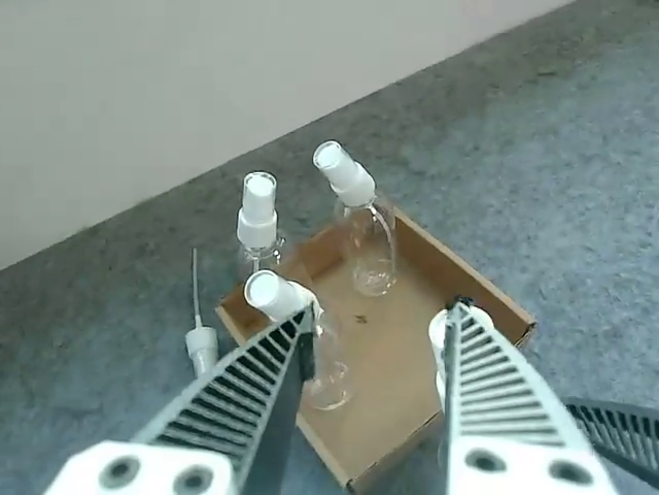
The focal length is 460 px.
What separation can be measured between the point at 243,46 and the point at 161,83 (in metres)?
0.079

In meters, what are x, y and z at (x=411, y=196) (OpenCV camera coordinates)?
(0.074, -0.046, 0.416)

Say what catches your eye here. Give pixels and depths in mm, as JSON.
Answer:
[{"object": "pale wall", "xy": [155, 93], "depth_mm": 406}]

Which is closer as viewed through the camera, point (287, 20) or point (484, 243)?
point (484, 243)

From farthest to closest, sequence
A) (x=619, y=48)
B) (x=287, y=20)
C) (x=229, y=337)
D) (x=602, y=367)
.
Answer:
(x=619, y=48) → (x=287, y=20) → (x=229, y=337) → (x=602, y=367)

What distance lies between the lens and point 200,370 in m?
0.327

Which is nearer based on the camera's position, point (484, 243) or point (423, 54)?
point (484, 243)

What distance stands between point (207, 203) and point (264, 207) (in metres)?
0.217

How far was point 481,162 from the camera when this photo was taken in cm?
42.9

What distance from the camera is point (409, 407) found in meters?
0.303

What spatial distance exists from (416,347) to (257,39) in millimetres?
298

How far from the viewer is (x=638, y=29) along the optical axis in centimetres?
51.6

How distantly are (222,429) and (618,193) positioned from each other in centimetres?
40.1

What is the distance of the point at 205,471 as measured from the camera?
0.242 feet

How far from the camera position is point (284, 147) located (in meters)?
0.484

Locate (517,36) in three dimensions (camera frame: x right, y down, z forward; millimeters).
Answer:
(219, -244, 542)

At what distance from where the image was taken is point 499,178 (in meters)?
0.413

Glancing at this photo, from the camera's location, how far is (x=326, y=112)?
1.664 ft
